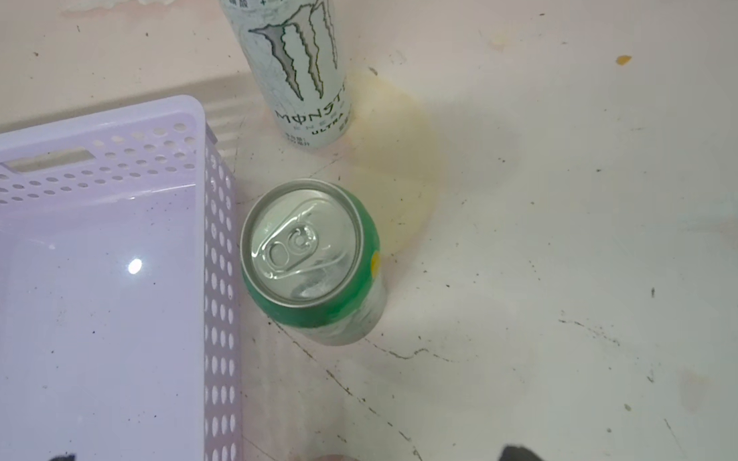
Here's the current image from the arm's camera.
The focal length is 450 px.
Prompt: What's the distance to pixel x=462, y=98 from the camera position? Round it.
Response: approx. 34 cm

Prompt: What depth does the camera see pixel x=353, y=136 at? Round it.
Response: approx. 34 cm

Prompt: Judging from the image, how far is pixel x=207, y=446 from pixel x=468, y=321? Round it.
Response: approx. 17 cm

